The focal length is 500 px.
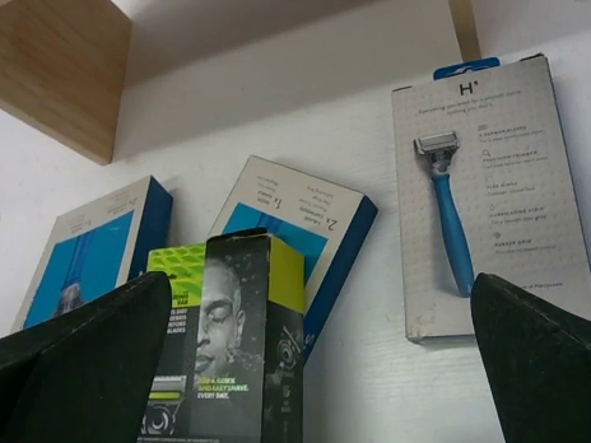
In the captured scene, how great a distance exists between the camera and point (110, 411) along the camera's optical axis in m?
0.11

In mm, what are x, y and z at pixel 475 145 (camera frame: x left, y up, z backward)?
(-124, 52, -337)

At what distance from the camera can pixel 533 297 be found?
0.379 feet

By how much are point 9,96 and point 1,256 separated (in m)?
0.21

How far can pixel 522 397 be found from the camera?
107 millimetres

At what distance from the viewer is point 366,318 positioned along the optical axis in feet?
1.20

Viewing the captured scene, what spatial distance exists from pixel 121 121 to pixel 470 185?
39.5 cm

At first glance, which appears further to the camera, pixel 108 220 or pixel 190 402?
pixel 108 220

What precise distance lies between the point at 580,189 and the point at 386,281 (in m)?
0.15

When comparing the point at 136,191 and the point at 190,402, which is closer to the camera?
the point at 190,402

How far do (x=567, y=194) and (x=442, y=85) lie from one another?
0.399ft

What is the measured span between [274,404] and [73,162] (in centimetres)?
40.5

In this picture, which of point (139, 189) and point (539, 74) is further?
point (139, 189)

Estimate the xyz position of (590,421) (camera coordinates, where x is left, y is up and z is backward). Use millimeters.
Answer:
(-48, -33, -80)

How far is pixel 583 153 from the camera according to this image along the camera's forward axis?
0.34 metres

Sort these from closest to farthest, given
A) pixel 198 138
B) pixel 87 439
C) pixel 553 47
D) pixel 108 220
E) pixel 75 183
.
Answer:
pixel 87 439 → pixel 553 47 → pixel 108 220 → pixel 198 138 → pixel 75 183

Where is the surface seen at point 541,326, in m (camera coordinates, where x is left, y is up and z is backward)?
(-0.049, -0.021, -0.097)

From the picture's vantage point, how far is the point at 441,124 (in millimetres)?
355

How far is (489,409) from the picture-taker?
0.31 metres

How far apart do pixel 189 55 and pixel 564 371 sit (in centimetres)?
53.4

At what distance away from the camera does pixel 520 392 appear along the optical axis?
0.357 feet

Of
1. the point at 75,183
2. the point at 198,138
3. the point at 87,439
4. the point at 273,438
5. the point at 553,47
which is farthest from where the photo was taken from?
the point at 75,183

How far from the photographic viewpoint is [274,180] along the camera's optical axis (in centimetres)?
40.3
